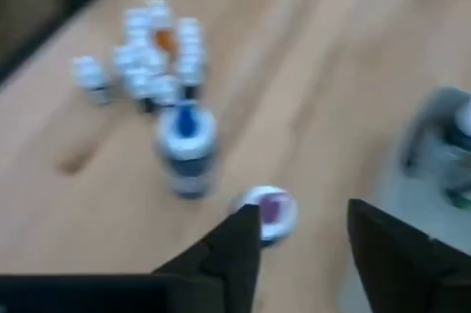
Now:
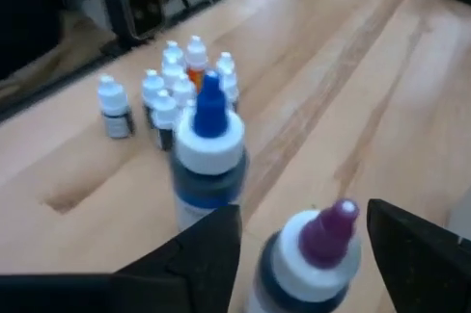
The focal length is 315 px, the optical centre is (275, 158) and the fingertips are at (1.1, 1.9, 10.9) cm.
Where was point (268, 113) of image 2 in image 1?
[231, 66]
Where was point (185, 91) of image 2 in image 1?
[157, 63]
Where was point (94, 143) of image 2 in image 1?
[80, 109]
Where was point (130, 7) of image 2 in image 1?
out of view
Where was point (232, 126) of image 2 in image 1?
[204, 128]
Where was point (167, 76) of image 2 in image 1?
[137, 46]
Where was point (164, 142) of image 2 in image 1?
[144, 105]
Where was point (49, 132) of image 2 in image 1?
[38, 103]
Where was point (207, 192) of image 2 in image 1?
[191, 166]
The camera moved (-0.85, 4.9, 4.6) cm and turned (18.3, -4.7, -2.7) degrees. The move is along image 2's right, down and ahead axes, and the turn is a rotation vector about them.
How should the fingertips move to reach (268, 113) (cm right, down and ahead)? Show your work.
In image 1: (231, 66)
Lens distortion: small
Without the rotation = (231, 66) rotated by (-18.3, 4.7, 2.7) degrees = (260, 168)
Shift in y = 168 - 113 = 55 px
Pixels from centre = 168 - 158 = 10 px
Depth = (focal length × move down - pixels from centre × move ahead) / shift = (315 × 4.9 - 10 × 4.6) / 55 = (1543.5 - 46) / 55 = 1497.5 / 55 = 27.2 cm
Right of the camera = (x - centre x) × depth / focal length = (268 - 275) × 27.2 / 315 = -0.6 cm
Down from the camera = (y - centre y) × depth / focal length = (113 - 158) × 27.2 / 315 = -3.9 cm
Offset = (right, down, depth) - fingertips = (-0.6, -3.9, 27.2) - (1.1, 1.9, 10.9) = (-1.7, -5.8, 16.3) cm
Between the fingers? no
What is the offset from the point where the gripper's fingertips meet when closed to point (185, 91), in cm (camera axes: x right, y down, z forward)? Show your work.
In image 1: (157, 63)
Lens distortion: small
Without the rotation = (157, 63) rotated by (-18.3, 4.7, 2.7) degrees = (192, 163)
Shift in y = 163 - 91 = 72 px
Pixels from centre = 163 - 158 = 5 px
Depth = (focal length × move down - pixels from centre × move ahead) / shift = (315 × 4.9 - 5 × 4.6) / 72 = (1543.5 - 23) / 72 = 1520.5 / 72 = 21.1 cm
Right of the camera = (x - centre x) × depth / focal length = (185 - 275) × 21.1 / 315 = -6.0 cm
Down from the camera = (y - centre y) × depth / focal length = (91 - 158) × 21.1 / 315 = -4.5 cm
Offset = (right, down, depth) - fingertips = (-6.0, -4.5, 21.1) - (1.1, 1.9, 10.9) = (-7.1, -6.4, 10.2) cm
Between the fingers? no
